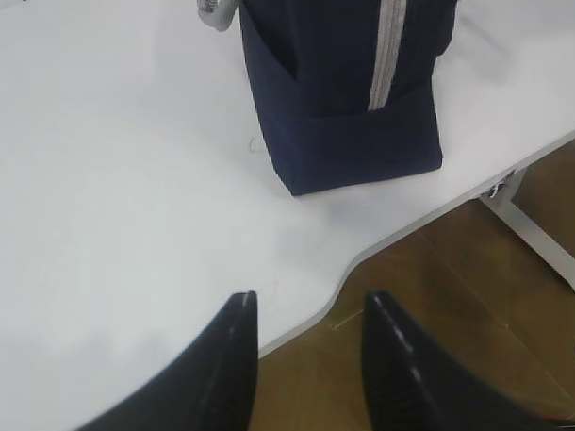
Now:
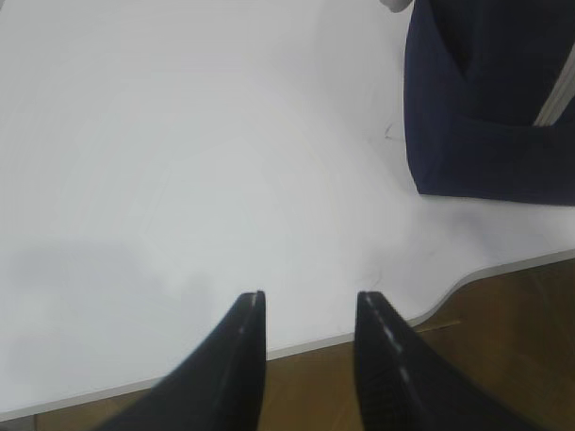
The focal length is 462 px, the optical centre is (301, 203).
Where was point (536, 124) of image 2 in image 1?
[370, 107]
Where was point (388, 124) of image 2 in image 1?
[249, 138]
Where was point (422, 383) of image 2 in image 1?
on the gripper
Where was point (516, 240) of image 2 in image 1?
[387, 215]
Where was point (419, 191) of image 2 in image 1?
[293, 194]
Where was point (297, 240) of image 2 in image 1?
[186, 274]
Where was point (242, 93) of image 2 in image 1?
[92, 142]
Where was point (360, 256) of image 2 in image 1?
[253, 270]
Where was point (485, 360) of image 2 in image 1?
hidden
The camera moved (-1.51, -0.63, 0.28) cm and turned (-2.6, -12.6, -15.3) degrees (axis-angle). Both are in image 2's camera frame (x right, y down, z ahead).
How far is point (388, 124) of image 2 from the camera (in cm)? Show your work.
Match in image 1: (249, 138)
Lens distortion: small
Without the rotation = (249, 138) rotated by (2.6, 12.6, 15.3) degrees = (372, 118)
Parallax in x = 372 - 388 = -16 px
Pixels from centre = 372 - 301 = 71 px
Depth = (focal length × move right - pixels from centre × move ahead) / parallax = (462 × (-1.51) - 71 × 0.28) / (-16) = (-697.62 - 19.88) / (-16) = -717.5 / (-16) = 44.8 cm
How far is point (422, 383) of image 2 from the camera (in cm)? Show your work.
Match in image 1: it moves with the camera, so can't triangulate
Estimated depth ≈ 7.7 cm
